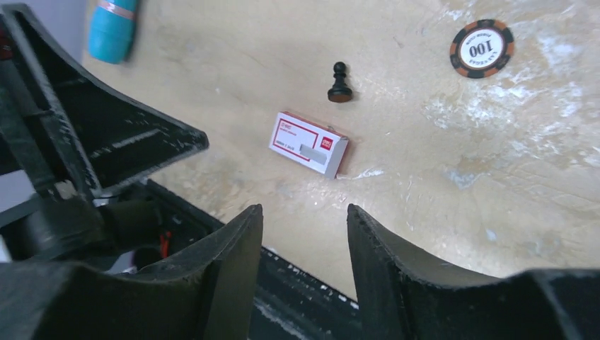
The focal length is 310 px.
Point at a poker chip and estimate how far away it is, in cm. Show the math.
Location: (482, 47)
Opposite edges: (465, 26), (497, 71)
Size in the image = √((497 − 465)² + (71 − 26)²) = 55 px
Physical size ≈ 4.0 cm
Depth = focal length × physical size ÷ size in the image = 310 × 4.0 ÷ 55 = 22.5 cm
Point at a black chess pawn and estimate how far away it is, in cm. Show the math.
Location: (340, 92)
Opposite edges: (339, 61), (339, 102)
Size in the image = 102 − 61 = 41 px
Physical size ≈ 3.4 cm
Depth = focal length × physical size ÷ size in the image = 310 × 3.4 ÷ 41 = 25.7 cm
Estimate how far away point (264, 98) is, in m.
0.311
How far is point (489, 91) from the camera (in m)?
0.218
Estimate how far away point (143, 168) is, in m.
0.191
